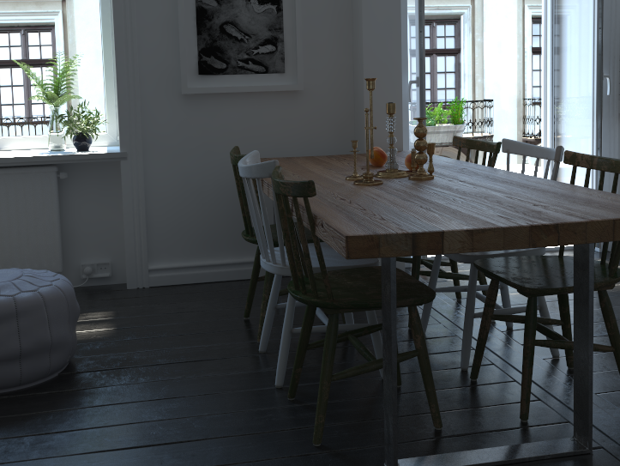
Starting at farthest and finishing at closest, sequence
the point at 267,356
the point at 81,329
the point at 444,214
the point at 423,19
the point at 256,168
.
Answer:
1. the point at 423,19
2. the point at 81,329
3. the point at 267,356
4. the point at 256,168
5. the point at 444,214

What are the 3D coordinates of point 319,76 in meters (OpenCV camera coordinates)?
(0.05, -0.89, 4.27)

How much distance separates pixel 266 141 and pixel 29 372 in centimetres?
194

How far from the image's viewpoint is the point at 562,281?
251cm

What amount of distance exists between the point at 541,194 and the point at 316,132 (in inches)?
77.9

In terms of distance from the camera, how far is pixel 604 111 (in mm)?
4687

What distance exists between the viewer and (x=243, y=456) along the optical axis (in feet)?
7.67

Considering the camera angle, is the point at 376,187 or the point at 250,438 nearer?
the point at 250,438

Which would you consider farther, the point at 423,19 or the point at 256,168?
the point at 423,19

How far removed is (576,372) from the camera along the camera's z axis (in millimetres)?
2337

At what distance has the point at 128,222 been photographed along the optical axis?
4.16m

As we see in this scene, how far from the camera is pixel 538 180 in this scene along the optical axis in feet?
9.40

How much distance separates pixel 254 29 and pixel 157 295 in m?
1.56

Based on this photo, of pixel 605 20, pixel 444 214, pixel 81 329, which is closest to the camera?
pixel 444 214

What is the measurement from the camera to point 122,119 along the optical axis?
4.05m

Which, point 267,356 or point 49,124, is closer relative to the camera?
point 267,356

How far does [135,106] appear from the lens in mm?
4052

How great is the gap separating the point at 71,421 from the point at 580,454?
5.30 feet

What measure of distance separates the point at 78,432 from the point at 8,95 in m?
2.59

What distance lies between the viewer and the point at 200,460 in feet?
7.60

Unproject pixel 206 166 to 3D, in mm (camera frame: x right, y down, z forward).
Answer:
(-586, -377, 4224)

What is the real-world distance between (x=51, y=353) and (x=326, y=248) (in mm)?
1137

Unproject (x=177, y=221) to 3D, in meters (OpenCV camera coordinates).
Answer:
(-0.75, -0.06, 4.25)
